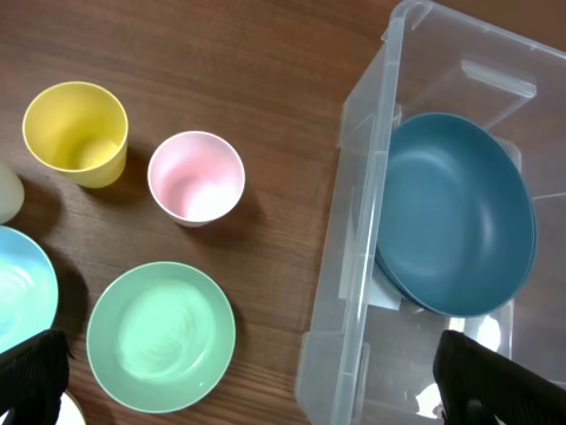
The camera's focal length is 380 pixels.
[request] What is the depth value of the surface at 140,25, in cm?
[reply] about 40.7 cm
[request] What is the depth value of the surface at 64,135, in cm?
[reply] about 33.2 cm
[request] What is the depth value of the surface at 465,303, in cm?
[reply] about 38.6 cm
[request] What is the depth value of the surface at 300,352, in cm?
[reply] about 37.9 cm
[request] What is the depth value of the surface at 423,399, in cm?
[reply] about 40.3 cm
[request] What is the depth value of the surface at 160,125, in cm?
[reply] about 38.9 cm
